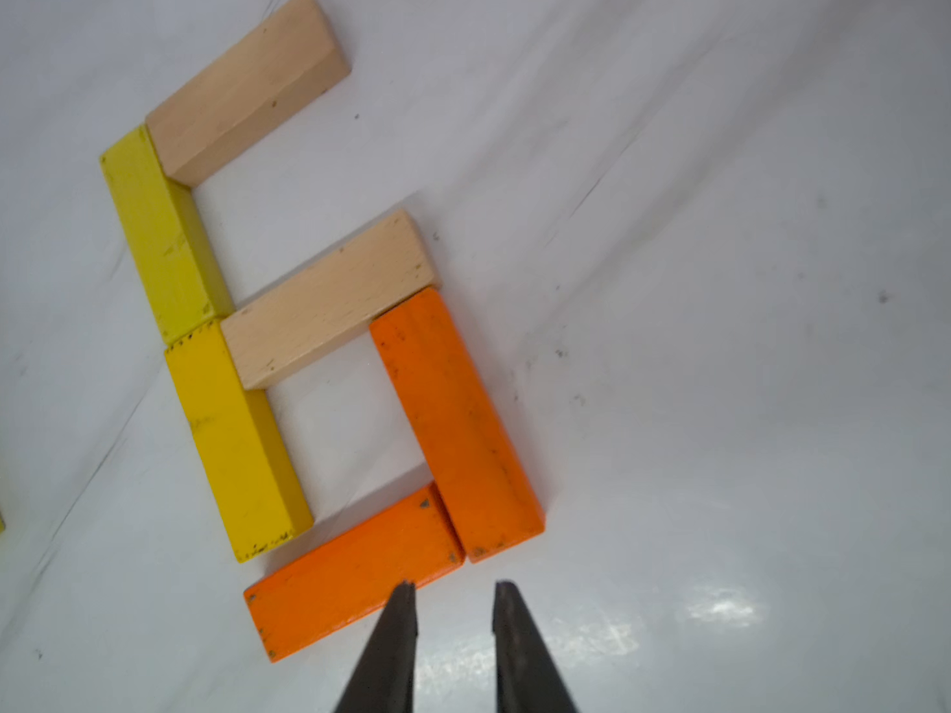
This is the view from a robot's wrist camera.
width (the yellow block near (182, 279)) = 0.031 m.
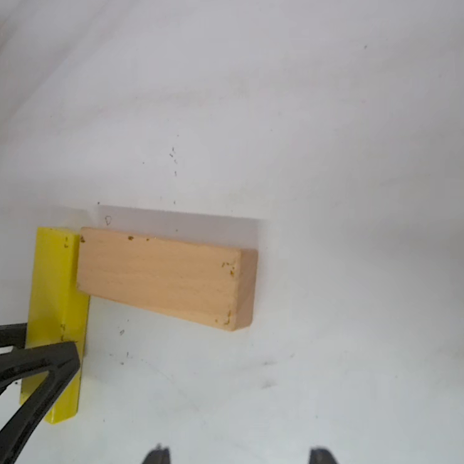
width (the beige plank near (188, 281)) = 0.028 m.
